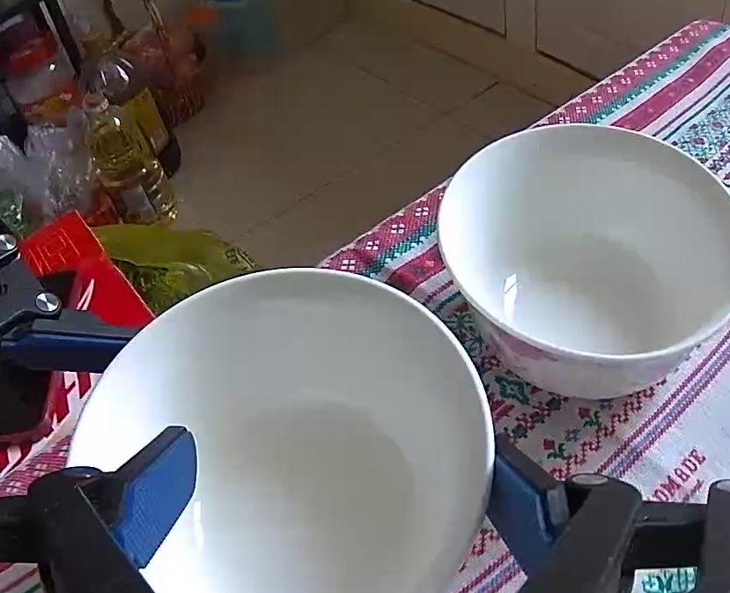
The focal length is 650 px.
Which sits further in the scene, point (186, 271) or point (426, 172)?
point (426, 172)

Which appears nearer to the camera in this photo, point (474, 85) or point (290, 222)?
point (290, 222)

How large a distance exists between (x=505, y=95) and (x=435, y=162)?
245mm

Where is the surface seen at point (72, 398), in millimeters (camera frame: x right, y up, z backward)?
(-205, -72, -427)

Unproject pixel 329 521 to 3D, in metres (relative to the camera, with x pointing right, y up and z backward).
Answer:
(-0.008, -0.055, -0.155)

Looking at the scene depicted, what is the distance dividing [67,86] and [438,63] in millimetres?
790

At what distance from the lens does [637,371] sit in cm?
18.4

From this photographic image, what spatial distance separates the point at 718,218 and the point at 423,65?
1.267 m

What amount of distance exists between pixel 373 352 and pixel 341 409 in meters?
0.016

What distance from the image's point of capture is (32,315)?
0.172 metres

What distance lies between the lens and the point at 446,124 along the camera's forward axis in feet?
4.074

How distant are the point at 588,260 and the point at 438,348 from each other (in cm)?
13.3

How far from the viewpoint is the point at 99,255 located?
52.6cm

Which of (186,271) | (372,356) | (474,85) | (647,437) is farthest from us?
(474,85)

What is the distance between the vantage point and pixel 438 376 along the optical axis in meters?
0.148

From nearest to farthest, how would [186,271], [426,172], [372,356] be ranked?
[372,356], [186,271], [426,172]

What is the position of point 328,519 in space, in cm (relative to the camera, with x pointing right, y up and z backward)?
(-0.9, -5.5, -15.5)

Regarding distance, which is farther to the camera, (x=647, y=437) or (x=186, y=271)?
(x=186, y=271)

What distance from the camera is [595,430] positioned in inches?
8.64

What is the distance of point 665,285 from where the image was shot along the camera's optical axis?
0.755ft

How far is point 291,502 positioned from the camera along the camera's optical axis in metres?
0.156

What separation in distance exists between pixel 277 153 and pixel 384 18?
50.0 centimetres

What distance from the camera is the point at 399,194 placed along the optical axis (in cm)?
114.4
